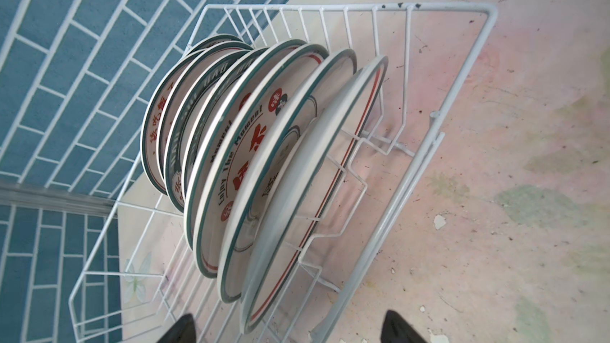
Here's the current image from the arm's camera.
The dish rack at (287, 340) is the target; the vertical direction the top plate at (304, 190) needs to travel in the image is down.
Distance to the camera of the dish rack at (287, 340), compared with the top plate at (304, 190): farther.
